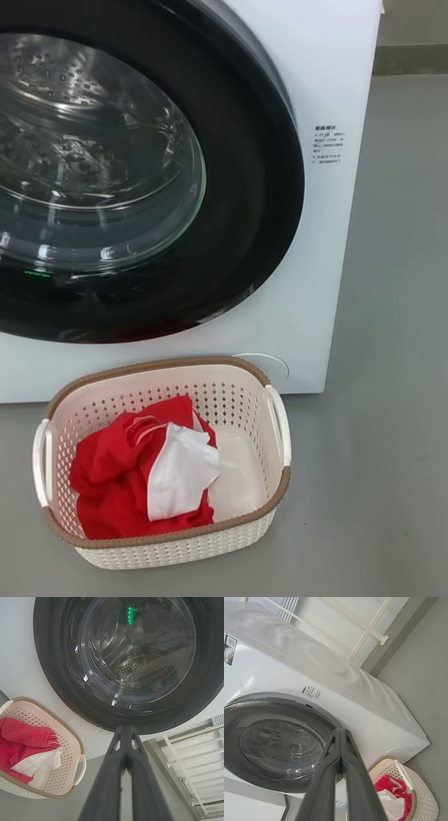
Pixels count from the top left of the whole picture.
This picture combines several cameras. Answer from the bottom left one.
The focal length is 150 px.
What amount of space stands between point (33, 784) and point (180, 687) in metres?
0.510

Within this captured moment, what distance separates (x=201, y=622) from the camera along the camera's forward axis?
303mm

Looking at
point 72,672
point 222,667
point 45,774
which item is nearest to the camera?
point 222,667

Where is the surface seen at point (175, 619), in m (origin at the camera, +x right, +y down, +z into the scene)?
(0.142, -0.201, 0.324)

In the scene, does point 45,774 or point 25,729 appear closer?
point 25,729

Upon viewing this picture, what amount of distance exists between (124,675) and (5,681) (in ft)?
1.186

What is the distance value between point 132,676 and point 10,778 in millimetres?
369

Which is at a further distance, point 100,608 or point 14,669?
point 14,669

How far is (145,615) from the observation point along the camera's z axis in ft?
1.137

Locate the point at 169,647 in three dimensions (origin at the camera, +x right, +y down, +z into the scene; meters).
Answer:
(0.143, -0.153, 0.364)

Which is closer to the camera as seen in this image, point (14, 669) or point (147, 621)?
point (147, 621)

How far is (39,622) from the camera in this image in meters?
0.346

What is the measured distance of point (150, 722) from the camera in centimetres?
44.5

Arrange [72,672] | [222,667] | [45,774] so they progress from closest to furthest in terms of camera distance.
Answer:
[222,667] < [72,672] < [45,774]

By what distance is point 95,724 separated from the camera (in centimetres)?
46.3

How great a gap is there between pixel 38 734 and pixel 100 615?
1.083 ft

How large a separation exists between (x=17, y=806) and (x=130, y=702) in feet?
1.397

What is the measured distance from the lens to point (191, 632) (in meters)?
0.324

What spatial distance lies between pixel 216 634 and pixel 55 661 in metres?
0.381

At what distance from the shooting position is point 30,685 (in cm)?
47.4

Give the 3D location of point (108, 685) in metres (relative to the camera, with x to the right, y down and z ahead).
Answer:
(-0.009, -0.070, 0.456)

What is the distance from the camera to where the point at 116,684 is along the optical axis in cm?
45.5

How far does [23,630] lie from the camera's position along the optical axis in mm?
390
